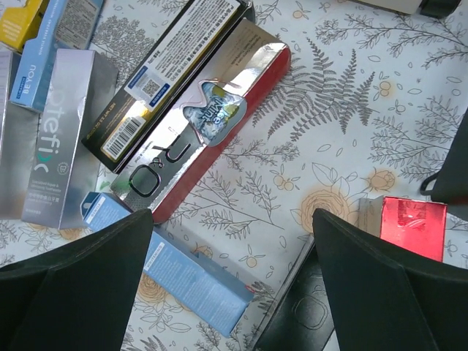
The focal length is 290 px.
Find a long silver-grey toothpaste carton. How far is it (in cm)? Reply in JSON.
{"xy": [82, 89], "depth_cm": 26.3}
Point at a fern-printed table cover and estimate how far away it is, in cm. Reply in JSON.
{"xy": [360, 122], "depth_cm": 25.1}
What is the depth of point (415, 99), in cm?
24.5
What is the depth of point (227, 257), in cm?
26.2
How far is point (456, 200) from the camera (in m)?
0.179
